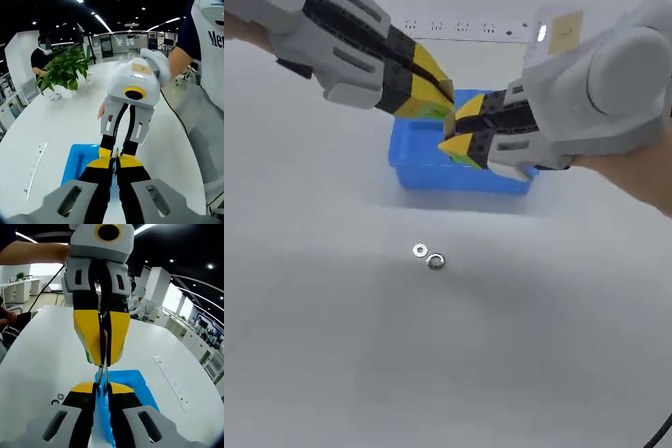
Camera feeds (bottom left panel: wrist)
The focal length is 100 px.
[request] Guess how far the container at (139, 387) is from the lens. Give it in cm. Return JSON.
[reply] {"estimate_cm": 22.5}
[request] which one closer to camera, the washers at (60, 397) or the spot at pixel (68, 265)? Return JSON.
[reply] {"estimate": "spot at pixel (68, 265)"}
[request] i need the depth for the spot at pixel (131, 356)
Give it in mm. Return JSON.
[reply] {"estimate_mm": 382}
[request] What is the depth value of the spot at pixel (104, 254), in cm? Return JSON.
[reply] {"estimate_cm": 9.4}
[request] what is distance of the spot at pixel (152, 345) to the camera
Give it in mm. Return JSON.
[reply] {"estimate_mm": 519}
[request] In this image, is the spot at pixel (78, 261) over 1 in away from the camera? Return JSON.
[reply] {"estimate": true}
